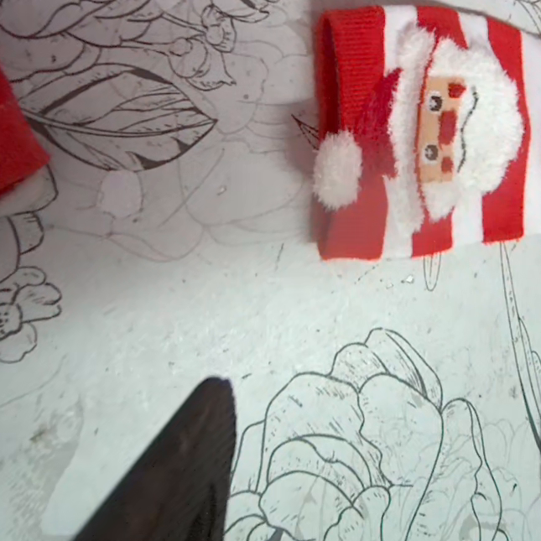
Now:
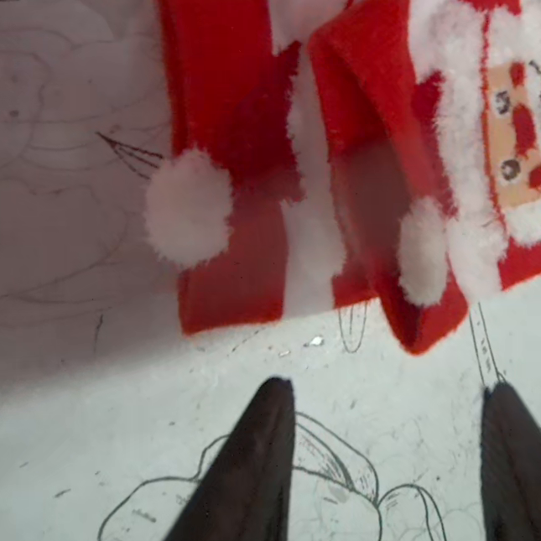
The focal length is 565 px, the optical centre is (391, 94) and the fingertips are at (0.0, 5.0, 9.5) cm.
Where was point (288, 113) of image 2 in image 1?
[390, 116]
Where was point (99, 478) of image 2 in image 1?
[270, 367]
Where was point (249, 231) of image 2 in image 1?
[367, 192]
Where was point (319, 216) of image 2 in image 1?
[406, 189]
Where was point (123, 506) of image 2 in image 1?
[283, 391]
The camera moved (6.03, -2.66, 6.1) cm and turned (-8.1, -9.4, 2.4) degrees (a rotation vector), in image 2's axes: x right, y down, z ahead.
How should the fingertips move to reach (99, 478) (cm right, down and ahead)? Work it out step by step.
Same point in image 1: (270, 367)
Lens distortion: small
Corrected for the turn = (270, 367) rotated by (8.1, 9.4, -2.4) degrees = (378, 273)
Parallax in x = 378 − 99 = 279 px
Pixels from centre = 378 − 391 = -13 px
Depth = (focal length × move right − pixels from centre × move ahead) / parallax = (565 × 6.03 − (-13) × 6.1) / 279 = (3406.95 − (-79.3)) / 279 = 3486.25 / 279 = 12.5 cm
Right of the camera ≈ -6.4 cm
Down from the camera ≈ 8.0 cm
From the fingertips = (right, down, depth) − fingertips = (-6.4, 8.0, 12.5) − (0.0, 5.0, 9.5) = (-6.4, 3.0, 3.0) cm
Between the fingers? no
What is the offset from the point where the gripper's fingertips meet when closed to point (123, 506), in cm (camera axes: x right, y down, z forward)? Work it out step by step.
Same point in image 1: (283, 391)
Lens distortion: small
Corrected for the turn = (283, 391) rotated by (8.1, 9.4, -2.4) degrees = (391, 294)
Parallax in x = 391 − 123 = 268 px
Pixels from centre = 391 − 391 = 0 px
Depth = (focal length × move right − pixels from centre × move ahead) / parallax = (565 × 6.03 − 0 × 6.1) / 268 = (3406.95 − 0) / 268 = 3406.95 / 268 = 12.7 cm
Right of the camera ≈ -6.0 cm
Down from the camera ≈ 8.7 cm
From the fingertips = (right, down, depth) − fingertips = (-6.0, 8.7, 12.7) − (0.0, 5.0, 9.5) = (-6.0, 3.7, 3.2) cm
Between the fingers? no
